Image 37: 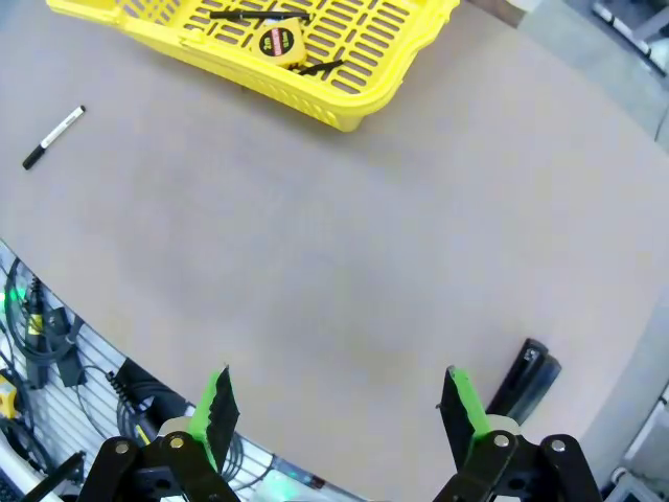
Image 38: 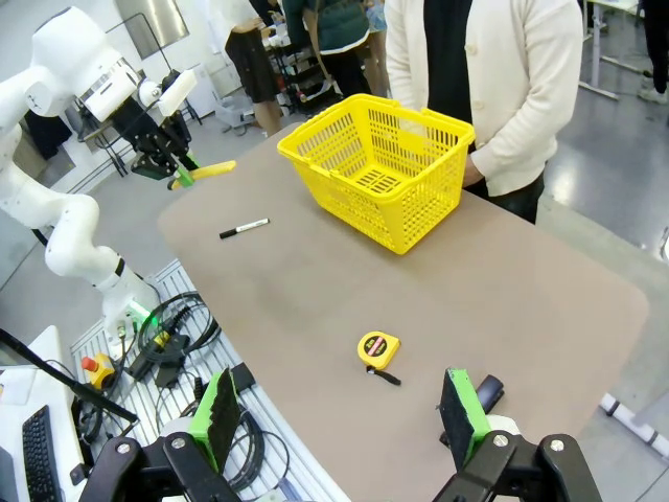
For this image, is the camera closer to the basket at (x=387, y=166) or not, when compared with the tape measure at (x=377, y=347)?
nope

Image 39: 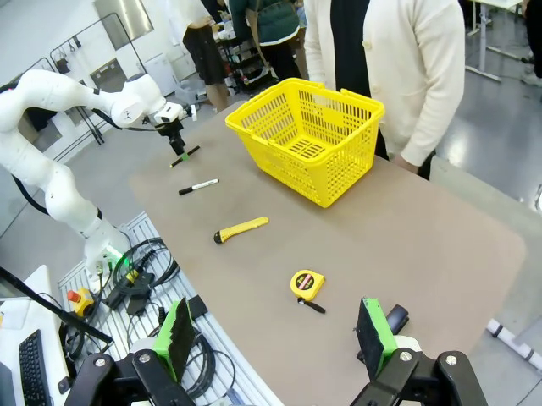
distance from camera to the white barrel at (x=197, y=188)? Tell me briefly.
I'd estimate 938mm.

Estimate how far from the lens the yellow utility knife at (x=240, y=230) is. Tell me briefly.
It's about 764mm away.

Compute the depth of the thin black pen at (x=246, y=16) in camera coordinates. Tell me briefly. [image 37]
The depth is 376mm.

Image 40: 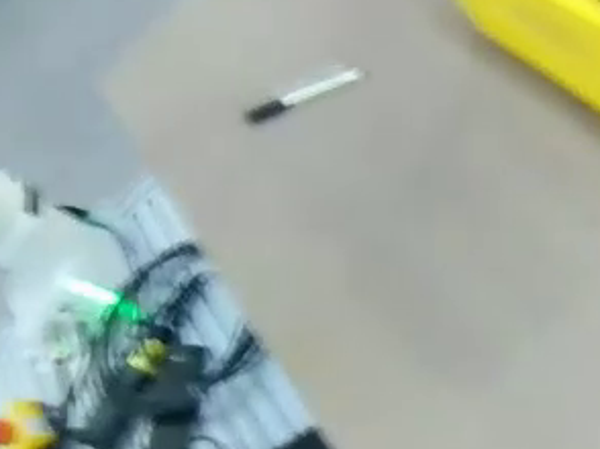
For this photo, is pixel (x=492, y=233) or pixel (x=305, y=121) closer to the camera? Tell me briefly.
Pixel (x=492, y=233), by the look of it.

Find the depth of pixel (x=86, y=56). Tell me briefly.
2967mm from the camera.

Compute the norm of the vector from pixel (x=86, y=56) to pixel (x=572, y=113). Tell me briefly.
I'd say 2691mm.

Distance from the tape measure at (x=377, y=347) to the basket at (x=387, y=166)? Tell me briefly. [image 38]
Just about 490mm.

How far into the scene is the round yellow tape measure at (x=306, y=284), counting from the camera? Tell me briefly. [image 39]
The camera is 603mm from the round yellow tape measure at (x=306, y=284).

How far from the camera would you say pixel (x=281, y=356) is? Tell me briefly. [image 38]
670mm or so.

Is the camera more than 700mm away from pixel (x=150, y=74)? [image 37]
nope

